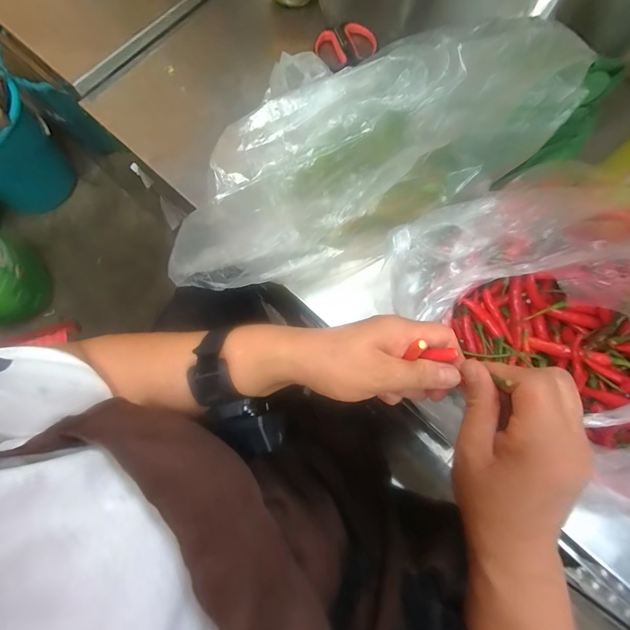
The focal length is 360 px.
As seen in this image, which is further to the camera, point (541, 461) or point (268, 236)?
point (268, 236)

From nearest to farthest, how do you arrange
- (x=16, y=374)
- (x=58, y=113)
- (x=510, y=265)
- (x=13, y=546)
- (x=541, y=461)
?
(x=13, y=546), (x=541, y=461), (x=16, y=374), (x=510, y=265), (x=58, y=113)

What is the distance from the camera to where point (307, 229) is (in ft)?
0.97

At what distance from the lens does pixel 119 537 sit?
182 millimetres

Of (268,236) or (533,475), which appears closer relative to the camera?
(533,475)

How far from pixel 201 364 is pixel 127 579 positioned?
13.7cm

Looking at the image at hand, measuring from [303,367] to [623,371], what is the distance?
9.90 inches

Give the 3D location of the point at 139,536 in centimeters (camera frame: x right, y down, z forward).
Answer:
(-9.1, 11.6, 18.8)

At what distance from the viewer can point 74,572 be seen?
0.16 metres

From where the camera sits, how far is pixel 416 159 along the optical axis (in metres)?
0.26

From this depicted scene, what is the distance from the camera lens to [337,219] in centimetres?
29.4

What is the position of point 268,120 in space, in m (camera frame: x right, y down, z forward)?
(-0.027, -0.115, 0.212)

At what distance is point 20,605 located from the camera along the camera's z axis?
14.3 centimetres

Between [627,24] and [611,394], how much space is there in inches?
16.06

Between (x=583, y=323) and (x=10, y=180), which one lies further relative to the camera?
(x=10, y=180)

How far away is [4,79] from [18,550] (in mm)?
1524

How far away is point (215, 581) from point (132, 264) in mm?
1235

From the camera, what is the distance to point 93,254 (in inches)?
51.22

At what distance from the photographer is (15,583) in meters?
0.15

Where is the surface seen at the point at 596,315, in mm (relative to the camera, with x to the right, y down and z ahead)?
(241, 0, 307)

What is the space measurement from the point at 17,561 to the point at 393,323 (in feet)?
0.74

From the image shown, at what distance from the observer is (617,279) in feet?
0.94

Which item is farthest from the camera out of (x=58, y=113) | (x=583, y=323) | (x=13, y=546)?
(x=58, y=113)
